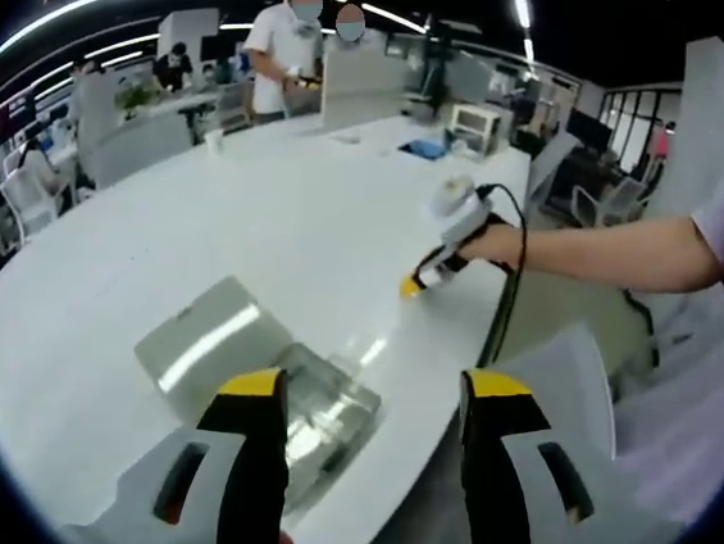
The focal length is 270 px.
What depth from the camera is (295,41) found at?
43.02 inches

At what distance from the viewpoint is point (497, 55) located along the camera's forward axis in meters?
3.464

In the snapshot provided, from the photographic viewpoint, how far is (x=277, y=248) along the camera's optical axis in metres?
0.477

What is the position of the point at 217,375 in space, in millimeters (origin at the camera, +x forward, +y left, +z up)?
(250, 156, -113)

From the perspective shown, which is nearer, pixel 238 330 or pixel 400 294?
pixel 238 330

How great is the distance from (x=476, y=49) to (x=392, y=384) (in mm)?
5828

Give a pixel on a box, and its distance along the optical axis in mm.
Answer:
[473, 123], 999 mm

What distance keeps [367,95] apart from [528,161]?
0.914m

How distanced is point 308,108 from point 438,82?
99.0 centimetres

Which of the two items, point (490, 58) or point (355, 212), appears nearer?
point (355, 212)

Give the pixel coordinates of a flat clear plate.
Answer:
[197,335]

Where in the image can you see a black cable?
(511, 285)

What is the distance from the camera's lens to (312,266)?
0.452m

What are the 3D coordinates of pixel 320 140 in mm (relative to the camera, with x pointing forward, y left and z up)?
(968, 163, 509)

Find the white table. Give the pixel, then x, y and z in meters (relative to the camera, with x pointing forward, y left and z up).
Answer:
[268,214], at (0.556, 0.202, 0.121)

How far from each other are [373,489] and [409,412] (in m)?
0.103

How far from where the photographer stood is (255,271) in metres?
0.430

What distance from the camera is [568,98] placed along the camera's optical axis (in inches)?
125.76

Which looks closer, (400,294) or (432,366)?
(432,366)

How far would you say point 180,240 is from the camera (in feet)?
1.530

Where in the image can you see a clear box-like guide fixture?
[328,417]

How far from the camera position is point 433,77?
1530 millimetres
